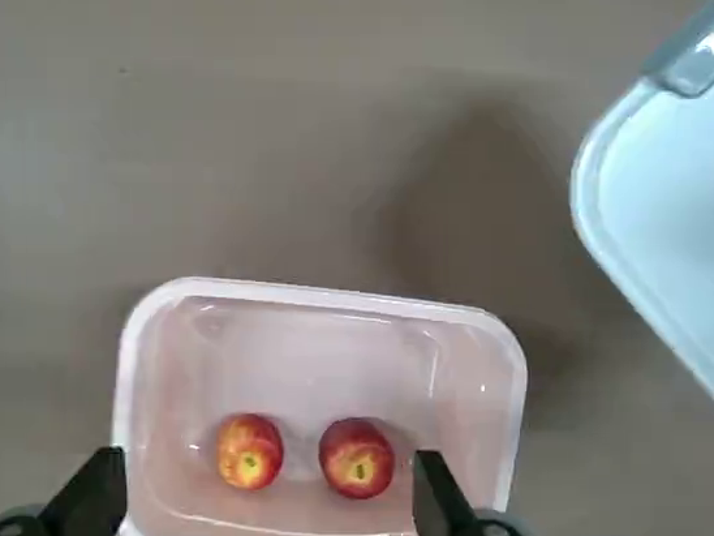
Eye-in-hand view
If you push the lid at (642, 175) toward the centre of the photo, on which side of it are you, left or right?
right
If a laser dot intended for the apple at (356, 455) fell on the lid, would the dot be off to the right or left of where it should be?
right
If something moved straight from the lens to each object at the same pace, which trip, to the lid or the apple, would be slower?
the apple
If the robot must leave behind whichever item appears nearer the top of the photo, which of the lid or the apple does it take?
the apple
To crop the apple out of the photo while keeping the lid, which edge should you trim from: top or bottom?
bottom
Would the lid need a longer hook than the apple to pull it in to the camera?
no
